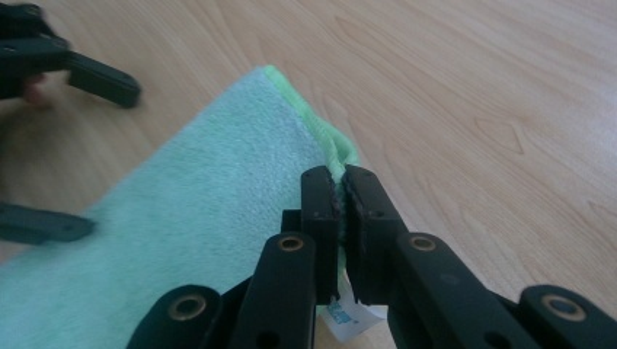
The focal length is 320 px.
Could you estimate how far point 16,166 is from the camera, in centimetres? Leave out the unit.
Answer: 20.3
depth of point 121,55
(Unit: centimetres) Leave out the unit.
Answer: 24.0
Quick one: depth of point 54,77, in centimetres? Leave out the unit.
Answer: 23.7
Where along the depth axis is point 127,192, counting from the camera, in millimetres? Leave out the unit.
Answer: 180
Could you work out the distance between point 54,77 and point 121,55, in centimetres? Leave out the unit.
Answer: 5.2
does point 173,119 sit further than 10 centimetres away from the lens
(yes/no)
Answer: yes
